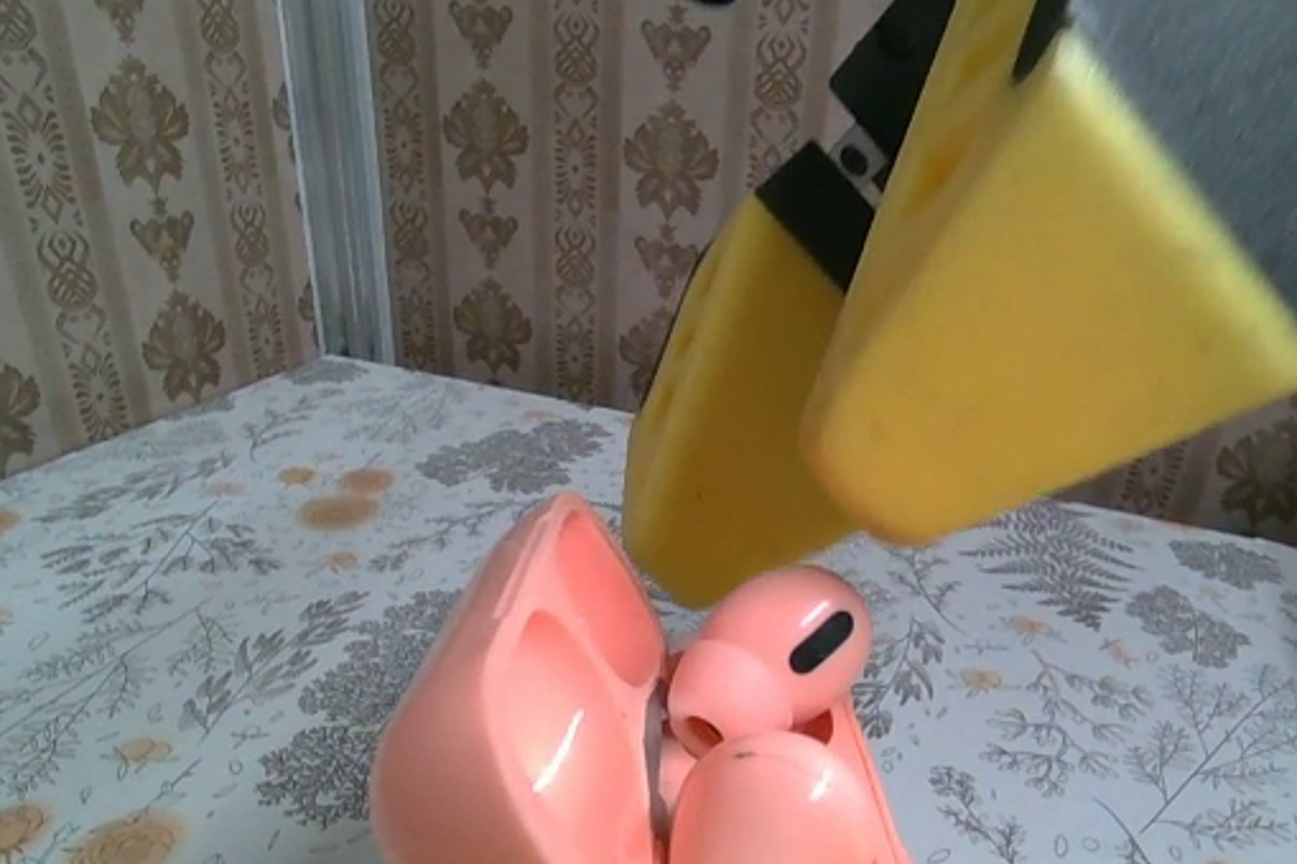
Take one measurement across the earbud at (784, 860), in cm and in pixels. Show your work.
True span ≈ 1.4 cm
Endpoints: (668, 860), (872, 860)
Span in pixels = 872 - 668 = 204 px
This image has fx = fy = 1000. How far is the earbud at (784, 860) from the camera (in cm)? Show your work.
Depth = focal length × true span / span in pixels = 1000 × 1.4 / 204 = 6.9 cm
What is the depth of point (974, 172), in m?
0.078
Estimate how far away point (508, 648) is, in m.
0.067
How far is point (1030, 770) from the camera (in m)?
0.383
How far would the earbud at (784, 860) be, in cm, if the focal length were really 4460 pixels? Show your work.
Depth = focal length × true span / span in pixels = 4460 × 1.4 / 204 = 30.6 cm
